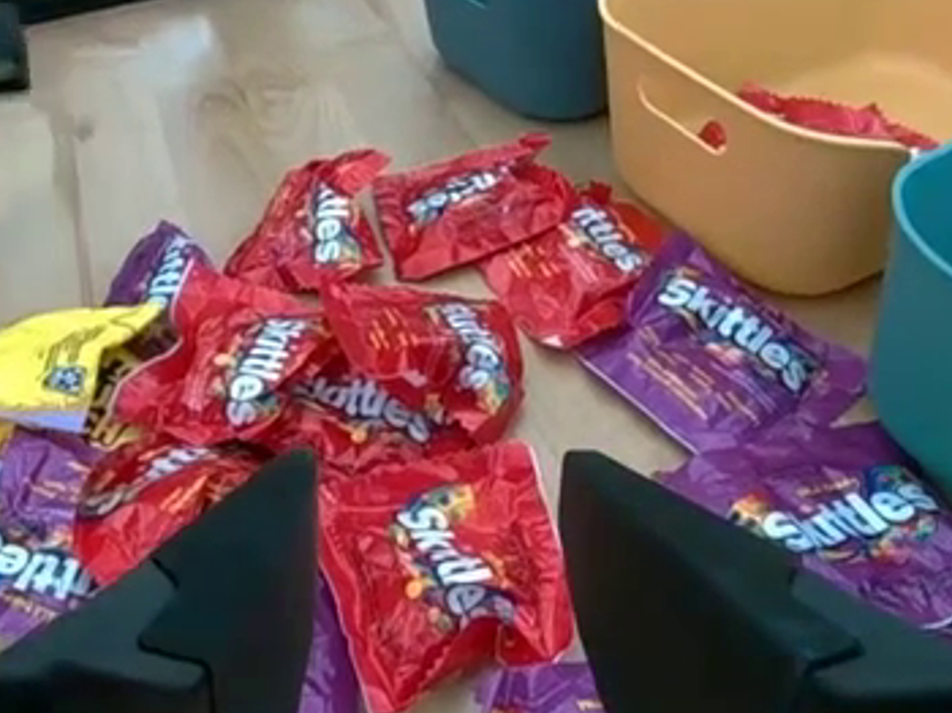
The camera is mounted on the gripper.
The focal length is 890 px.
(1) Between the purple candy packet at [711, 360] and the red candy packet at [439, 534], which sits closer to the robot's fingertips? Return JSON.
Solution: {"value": "red candy packet"}
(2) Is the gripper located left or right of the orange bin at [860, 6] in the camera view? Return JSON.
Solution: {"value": "left"}
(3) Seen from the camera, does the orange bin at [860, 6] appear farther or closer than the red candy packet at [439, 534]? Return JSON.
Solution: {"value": "farther"}
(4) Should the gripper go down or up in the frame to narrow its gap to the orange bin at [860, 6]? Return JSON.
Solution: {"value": "up"}
